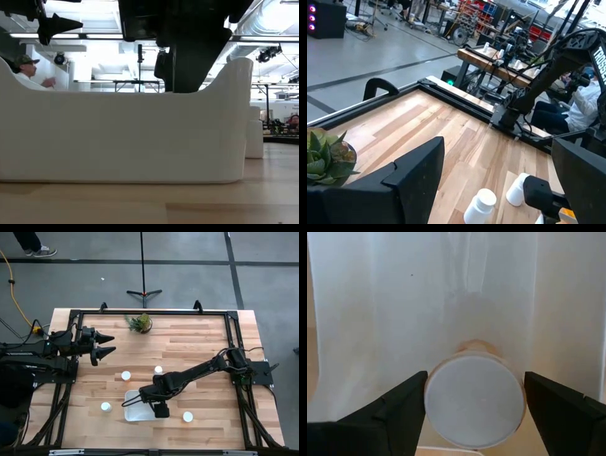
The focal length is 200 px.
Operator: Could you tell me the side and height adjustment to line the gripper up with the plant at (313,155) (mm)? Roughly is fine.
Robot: left 234 millimetres and down 87 millimetres
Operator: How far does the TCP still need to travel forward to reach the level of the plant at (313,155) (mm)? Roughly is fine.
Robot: 132 millimetres
